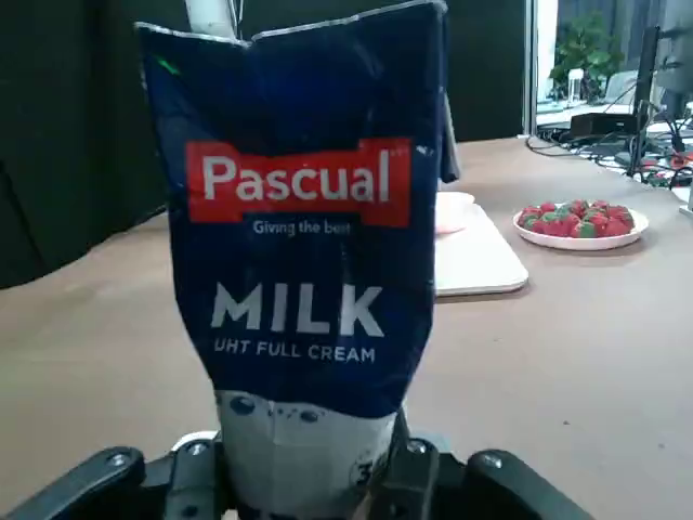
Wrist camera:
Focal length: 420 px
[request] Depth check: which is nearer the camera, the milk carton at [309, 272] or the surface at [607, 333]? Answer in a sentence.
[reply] The milk carton at [309, 272] and the surface at [607, 333] differ in depth, and the closer of them is the milk carton at [309, 272].
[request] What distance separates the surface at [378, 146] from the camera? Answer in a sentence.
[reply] Seen from the camera, the surface at [378, 146] lies at a depth of 0.079 m.
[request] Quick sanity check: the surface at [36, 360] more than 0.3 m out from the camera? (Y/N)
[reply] Y
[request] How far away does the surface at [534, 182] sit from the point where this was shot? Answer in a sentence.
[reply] The estimated depth of the surface at [534, 182] from the camera is 0.968 m.
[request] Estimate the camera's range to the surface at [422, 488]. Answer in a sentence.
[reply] Seen from the camera, the surface at [422, 488] lies at a depth of 0.089 m.
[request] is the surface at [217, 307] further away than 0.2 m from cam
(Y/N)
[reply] N
